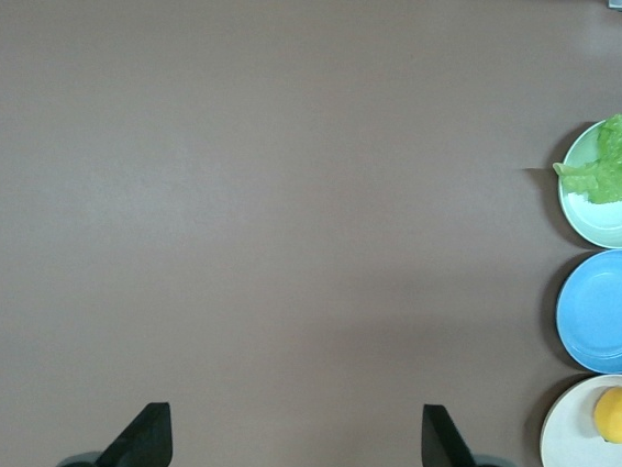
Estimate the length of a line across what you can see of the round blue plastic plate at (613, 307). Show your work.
True size ≈ 19.7 cm
Edges: (613, 249), (613, 373)
Size in the image = 373 − 249 = 124 px
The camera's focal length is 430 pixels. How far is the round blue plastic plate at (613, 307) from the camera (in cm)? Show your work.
Distance from the camera = focal length × true size / size in the image = 430 × 19.7 / 124 = 68.3 cm
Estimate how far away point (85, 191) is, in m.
0.609
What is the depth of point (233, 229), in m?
0.629
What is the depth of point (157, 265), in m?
0.625
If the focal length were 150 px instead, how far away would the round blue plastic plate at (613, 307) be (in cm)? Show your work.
Distance from the camera = focal length × true size / size in the image = 150 × 19.7 / 124 = 23.8 cm
